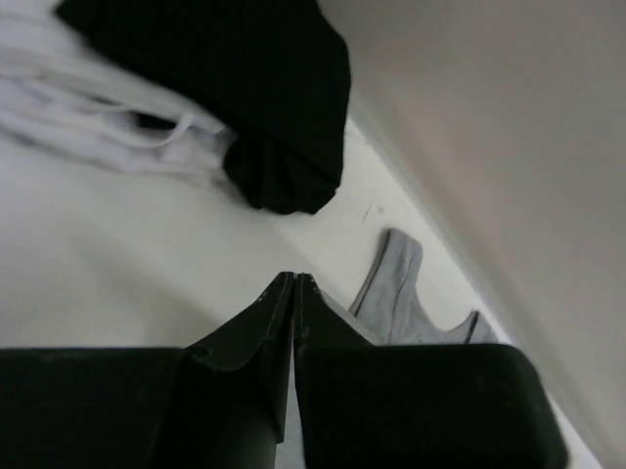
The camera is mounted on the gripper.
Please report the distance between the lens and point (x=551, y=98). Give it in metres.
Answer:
0.312 metres
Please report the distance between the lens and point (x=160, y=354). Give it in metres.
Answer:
0.033 metres
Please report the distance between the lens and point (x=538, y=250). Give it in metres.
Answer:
0.412 metres
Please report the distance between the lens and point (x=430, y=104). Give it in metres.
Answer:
0.375 metres
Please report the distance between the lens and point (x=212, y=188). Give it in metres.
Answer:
0.286 metres
